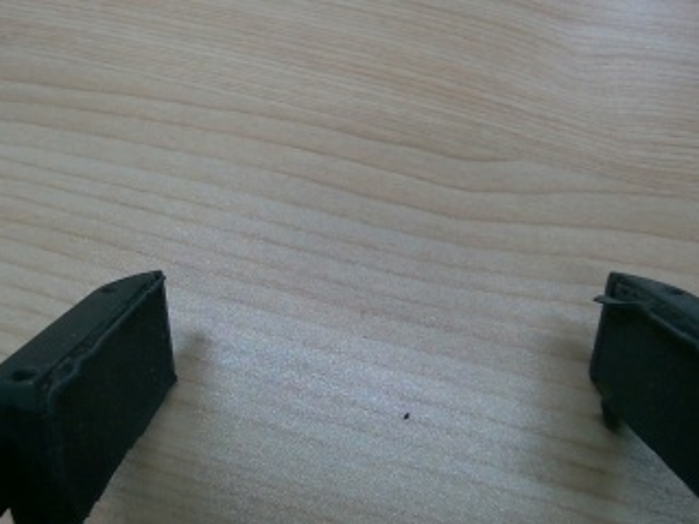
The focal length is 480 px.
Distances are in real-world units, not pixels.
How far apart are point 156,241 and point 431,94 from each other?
0.085 metres

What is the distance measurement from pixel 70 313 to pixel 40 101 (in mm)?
95

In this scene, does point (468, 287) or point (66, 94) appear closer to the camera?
point (468, 287)

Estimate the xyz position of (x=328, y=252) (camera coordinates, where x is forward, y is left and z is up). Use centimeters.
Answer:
(11.2, 0.5, 0.2)

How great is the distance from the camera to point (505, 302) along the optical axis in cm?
10.7

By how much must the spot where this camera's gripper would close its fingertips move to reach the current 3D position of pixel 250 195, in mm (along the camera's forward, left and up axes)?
(6, 31, 23)

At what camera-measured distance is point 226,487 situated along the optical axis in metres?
0.089

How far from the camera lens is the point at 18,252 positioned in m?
0.110

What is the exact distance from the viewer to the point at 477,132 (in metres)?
0.129

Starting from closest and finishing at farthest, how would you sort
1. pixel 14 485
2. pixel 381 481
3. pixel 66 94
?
pixel 14 485, pixel 381 481, pixel 66 94

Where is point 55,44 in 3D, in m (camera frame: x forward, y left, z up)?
(0.144, 0.091, 0.067)

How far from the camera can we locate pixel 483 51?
14.5cm

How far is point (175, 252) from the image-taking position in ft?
0.364

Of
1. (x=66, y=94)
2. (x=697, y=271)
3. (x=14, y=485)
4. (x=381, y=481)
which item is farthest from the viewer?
(x=66, y=94)

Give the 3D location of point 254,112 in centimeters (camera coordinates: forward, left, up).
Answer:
(13.1, 2.6, 4.2)

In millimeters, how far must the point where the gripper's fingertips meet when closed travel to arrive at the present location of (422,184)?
30

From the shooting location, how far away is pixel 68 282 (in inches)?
4.22

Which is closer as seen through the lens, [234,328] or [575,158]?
[234,328]

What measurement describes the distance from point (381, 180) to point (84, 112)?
0.086 metres

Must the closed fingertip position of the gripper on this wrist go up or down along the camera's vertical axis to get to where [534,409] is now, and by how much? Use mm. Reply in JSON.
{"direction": "down", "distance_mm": 23}

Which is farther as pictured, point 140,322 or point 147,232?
point 147,232

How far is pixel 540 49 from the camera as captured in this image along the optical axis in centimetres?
14.5

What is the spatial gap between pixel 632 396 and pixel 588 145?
3.00 inches

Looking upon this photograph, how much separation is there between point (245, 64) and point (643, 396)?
0.423ft

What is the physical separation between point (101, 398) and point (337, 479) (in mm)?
47

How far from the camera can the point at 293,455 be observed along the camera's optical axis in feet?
0.301

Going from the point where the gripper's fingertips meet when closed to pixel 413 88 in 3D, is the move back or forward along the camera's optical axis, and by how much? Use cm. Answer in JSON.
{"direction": "forward", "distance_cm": 2.4}
